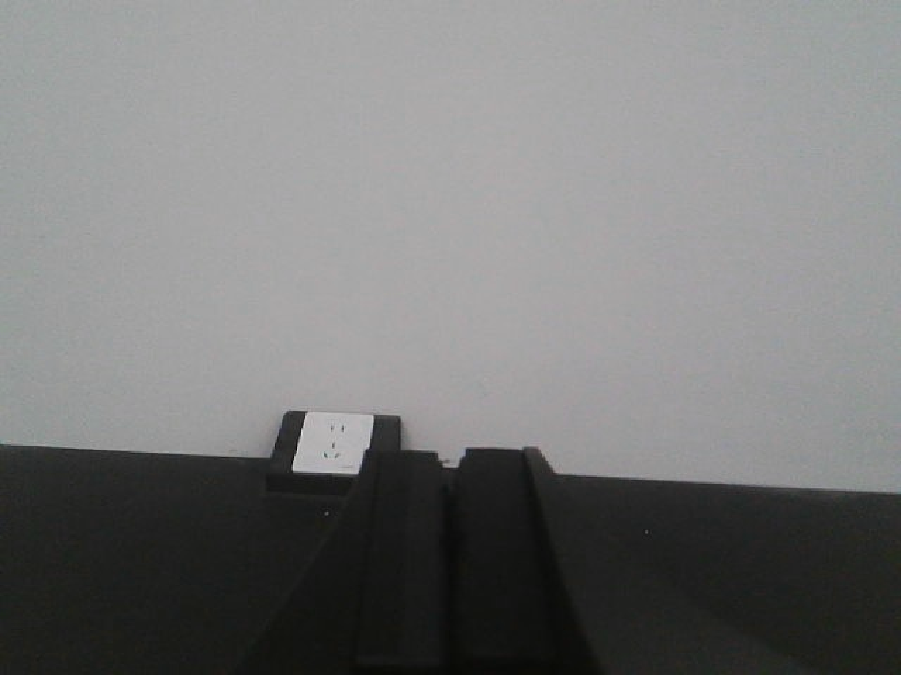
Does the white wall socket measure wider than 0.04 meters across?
Yes

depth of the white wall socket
0.829 meters

